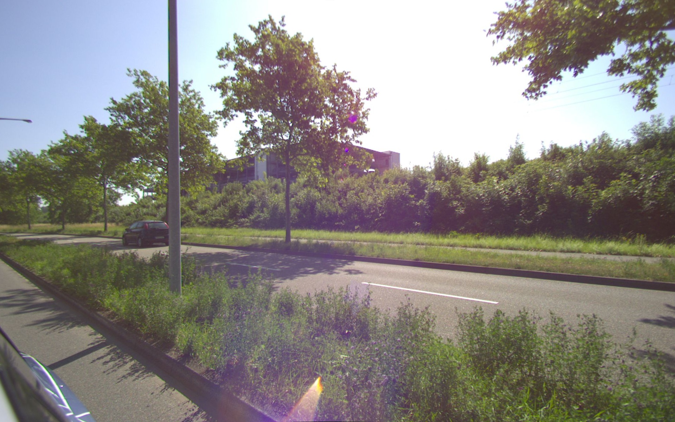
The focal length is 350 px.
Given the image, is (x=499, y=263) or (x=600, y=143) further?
(x=600, y=143)

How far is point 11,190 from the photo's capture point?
54.5 meters

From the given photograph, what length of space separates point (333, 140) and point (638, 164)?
17560 millimetres

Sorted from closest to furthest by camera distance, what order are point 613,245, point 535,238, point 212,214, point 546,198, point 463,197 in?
1. point 613,245
2. point 535,238
3. point 546,198
4. point 463,197
5. point 212,214

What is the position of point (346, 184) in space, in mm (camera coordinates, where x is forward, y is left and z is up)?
(34398, -1388, 2377)

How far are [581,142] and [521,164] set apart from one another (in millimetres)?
4820

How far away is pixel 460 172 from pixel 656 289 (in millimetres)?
23630

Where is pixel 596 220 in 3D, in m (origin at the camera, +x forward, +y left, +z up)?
(17.39, -13.10, -0.50)

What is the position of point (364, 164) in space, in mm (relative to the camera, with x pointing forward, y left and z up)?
(17626, -1600, 2228)

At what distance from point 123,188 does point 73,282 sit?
35.3 metres

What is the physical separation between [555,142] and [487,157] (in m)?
4.83

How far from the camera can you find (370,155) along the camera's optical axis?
17.8 metres

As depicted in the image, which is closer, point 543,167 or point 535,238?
point 535,238

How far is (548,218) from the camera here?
1887 cm

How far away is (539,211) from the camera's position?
62.2 feet

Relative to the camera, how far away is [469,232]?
22164mm

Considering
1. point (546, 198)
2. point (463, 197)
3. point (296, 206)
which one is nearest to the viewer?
point (546, 198)

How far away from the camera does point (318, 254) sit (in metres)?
13.3

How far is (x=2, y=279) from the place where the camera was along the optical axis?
30.8 feet

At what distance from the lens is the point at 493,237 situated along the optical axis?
1845 centimetres

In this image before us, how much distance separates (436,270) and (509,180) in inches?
620

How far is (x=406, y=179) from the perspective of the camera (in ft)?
95.3

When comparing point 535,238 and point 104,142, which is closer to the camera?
point 535,238
